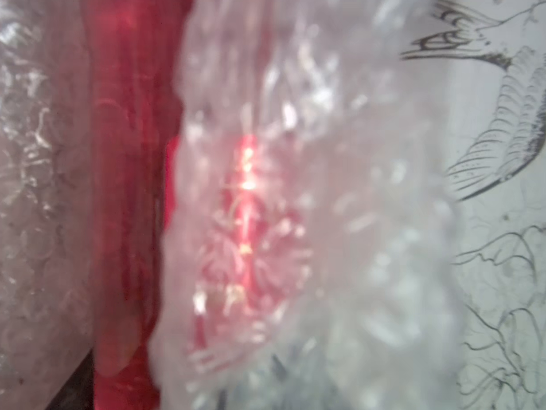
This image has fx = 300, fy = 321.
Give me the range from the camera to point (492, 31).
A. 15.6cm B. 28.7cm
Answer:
A
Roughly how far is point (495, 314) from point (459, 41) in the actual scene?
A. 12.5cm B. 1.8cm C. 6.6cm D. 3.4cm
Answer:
A
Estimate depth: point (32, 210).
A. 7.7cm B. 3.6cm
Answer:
A
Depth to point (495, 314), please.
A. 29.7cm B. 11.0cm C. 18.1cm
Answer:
C
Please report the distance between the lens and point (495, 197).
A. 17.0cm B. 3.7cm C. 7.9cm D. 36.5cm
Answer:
A
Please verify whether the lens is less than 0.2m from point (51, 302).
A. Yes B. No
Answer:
A
